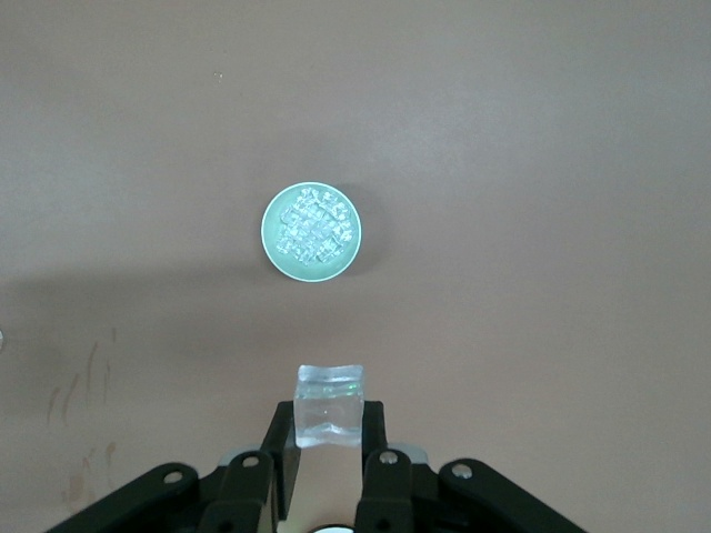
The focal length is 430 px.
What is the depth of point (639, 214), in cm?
61.5
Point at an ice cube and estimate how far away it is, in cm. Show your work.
Pixel: (329, 396)
Endpoints: (294, 406), (362, 406)
Span in pixels = 362 − 294 = 68 px
True span ≈ 2.3 cm
Distance = focal length × true span / span in pixels = 430 × 2.3 / 68 = 14.5 cm
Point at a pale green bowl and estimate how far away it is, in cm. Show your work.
Pixel: (319, 271)
Endpoints: (261, 232), (360, 232)
Span in pixels = 360 − 261 = 99 px
True span ≈ 13.4 cm
Distance = focal length × true span / span in pixels = 430 × 13.4 / 99 = 58.2 cm
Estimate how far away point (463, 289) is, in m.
0.639
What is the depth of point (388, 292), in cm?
64.1
